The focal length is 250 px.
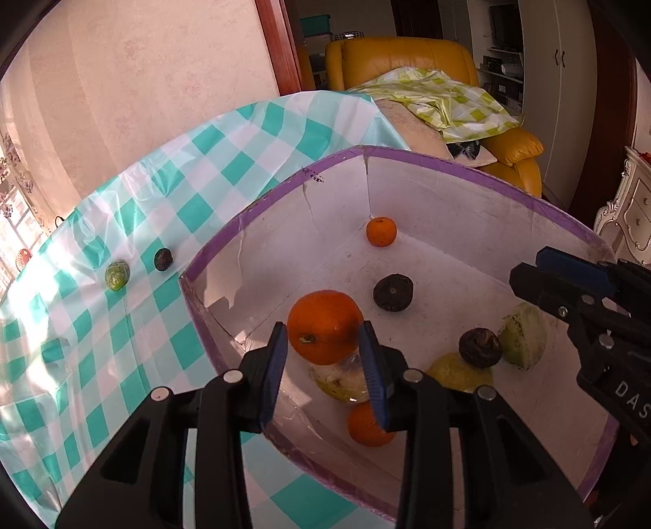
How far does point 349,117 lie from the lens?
0.924 feet

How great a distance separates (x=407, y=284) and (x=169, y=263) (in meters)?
0.362

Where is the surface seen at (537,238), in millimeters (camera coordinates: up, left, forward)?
(29, -208, 178)

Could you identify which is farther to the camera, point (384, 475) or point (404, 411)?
point (384, 475)

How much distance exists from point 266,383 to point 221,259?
0.145 m

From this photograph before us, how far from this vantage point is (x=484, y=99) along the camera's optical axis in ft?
2.467

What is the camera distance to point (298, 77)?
0.532 metres

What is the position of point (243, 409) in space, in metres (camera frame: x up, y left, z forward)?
(-0.043, 0.025, 0.065)

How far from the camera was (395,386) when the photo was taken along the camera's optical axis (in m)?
0.075

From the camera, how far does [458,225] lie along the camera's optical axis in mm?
249

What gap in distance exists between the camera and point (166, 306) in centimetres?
30.9

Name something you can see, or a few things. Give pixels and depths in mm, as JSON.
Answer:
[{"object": "orange", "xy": [366, 425], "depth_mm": 156}, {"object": "green fruit", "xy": [522, 339], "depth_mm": 157}, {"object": "purple box", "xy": [467, 171], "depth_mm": 203}, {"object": "teal checked tablecloth", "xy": [121, 325], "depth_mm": 299}, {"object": "small dark fruit", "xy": [163, 259], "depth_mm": 348}]

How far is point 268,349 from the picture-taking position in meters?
0.095

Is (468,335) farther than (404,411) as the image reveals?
Yes

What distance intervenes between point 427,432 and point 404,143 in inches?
11.56

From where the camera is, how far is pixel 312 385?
0.211 meters

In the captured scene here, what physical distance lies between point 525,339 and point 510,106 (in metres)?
2.377

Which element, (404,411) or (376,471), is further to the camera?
(376,471)
